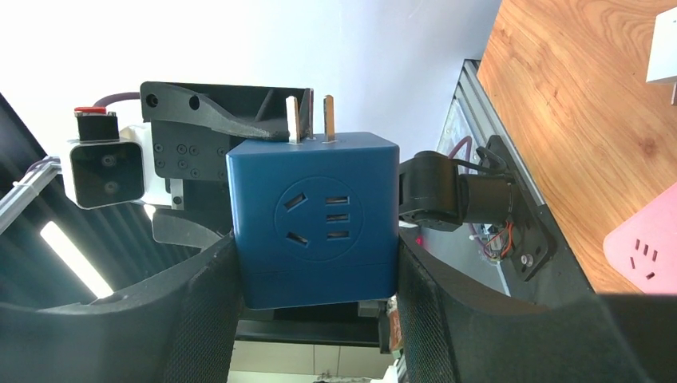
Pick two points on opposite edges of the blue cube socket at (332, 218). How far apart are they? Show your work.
Physical span ≈ 5.6 cm
Opposite edges: (234, 226), (397, 214)
Span in pixels = sqrt((397 - 234)^2 + (226 - 214)^2) = 163 px
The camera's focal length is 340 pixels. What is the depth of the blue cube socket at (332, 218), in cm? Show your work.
Distance from the camera = focal length * physical span / span in pixels = 340 * 5.6 / 163 = 11.7 cm
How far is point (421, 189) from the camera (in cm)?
39.1
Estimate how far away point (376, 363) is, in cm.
404.5
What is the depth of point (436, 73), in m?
0.642
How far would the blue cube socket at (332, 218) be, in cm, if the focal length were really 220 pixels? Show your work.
Distance from the camera = focal length * physical span / span in pixels = 220 * 5.6 / 163 = 7.6 cm
